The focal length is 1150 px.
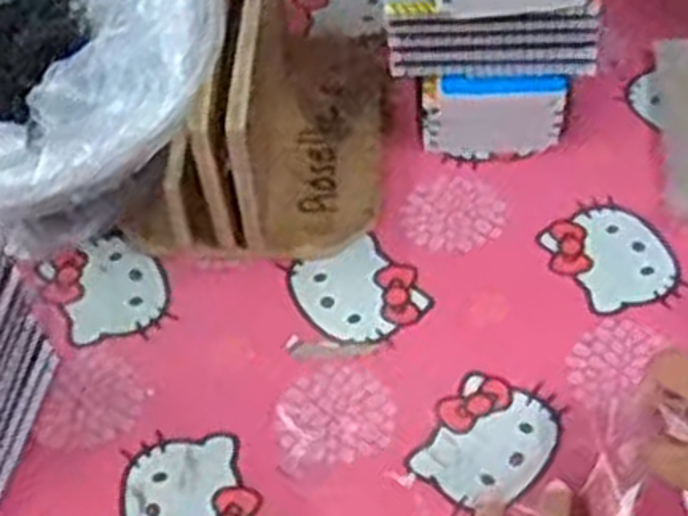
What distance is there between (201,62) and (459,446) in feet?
0.864

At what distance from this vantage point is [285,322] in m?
0.709

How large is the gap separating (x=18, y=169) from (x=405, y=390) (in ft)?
0.840

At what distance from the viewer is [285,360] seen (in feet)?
2.272

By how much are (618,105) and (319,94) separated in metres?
0.209

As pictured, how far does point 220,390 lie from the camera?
681mm

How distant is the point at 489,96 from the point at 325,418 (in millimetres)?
237

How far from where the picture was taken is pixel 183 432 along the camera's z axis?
66.7 centimetres

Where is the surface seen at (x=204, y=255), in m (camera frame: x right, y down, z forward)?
(-0.088, -0.001, 0.735)

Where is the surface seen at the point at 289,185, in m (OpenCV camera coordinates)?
(-0.036, -0.047, 0.755)

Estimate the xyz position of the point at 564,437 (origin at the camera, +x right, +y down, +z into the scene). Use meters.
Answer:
(0.128, 0.104, 0.664)

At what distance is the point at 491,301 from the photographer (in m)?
0.718

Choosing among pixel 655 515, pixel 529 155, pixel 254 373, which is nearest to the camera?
pixel 655 515

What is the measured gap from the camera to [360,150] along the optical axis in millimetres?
768

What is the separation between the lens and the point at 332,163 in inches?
30.15

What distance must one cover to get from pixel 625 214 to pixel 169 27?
31.3 centimetres

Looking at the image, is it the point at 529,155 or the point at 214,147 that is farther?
the point at 529,155

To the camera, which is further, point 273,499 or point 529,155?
point 529,155

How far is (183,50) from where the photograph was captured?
653 millimetres

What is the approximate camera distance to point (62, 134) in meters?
0.681

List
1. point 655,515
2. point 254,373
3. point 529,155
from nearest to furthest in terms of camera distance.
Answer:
point 655,515
point 254,373
point 529,155

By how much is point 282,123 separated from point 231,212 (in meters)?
0.110
